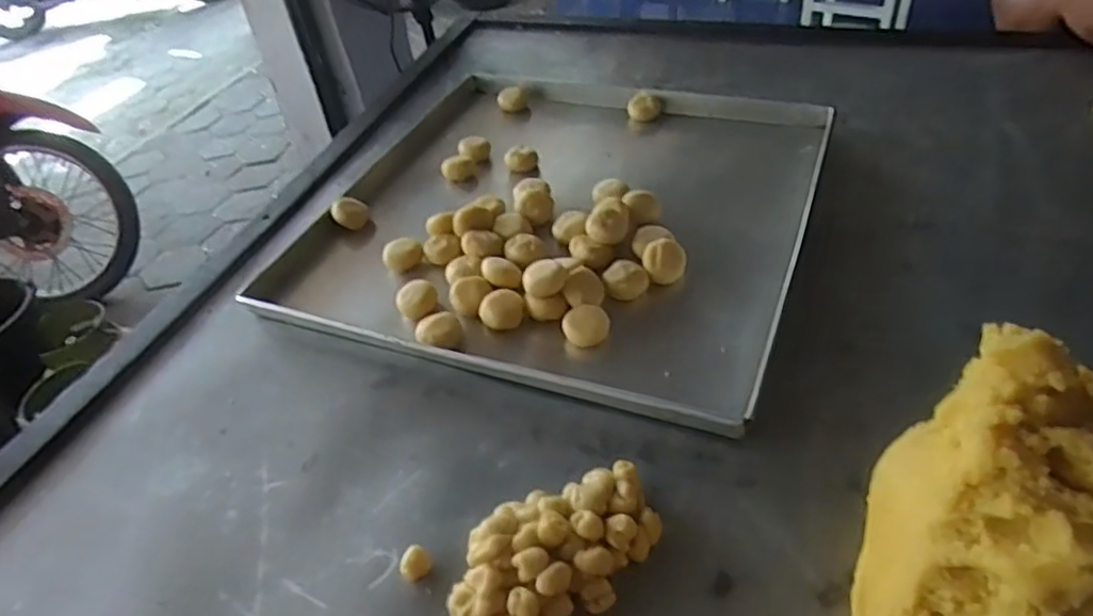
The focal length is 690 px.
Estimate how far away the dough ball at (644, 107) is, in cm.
92.1
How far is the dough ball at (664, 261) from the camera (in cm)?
67.6
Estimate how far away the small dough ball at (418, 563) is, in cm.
48.5
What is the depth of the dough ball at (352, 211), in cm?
80.3
